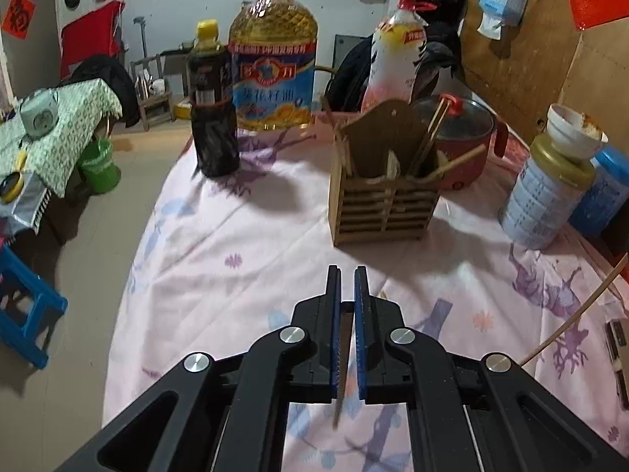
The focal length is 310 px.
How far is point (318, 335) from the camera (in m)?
0.084
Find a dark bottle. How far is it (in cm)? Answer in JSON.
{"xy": [214, 122], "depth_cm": 45.5}
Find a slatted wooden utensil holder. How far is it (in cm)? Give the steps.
Location: (377, 203)
Opposite edges: (388, 100), (388, 240)
Apparent span = 240 − 100 = 140 px
Actual span ≈ 19.8 cm
Depth = focal length × actual span ÷ apparent span = 310 × 19.8 ÷ 140 = 43.8 cm
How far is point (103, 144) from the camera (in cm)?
137.7
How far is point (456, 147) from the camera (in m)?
0.481
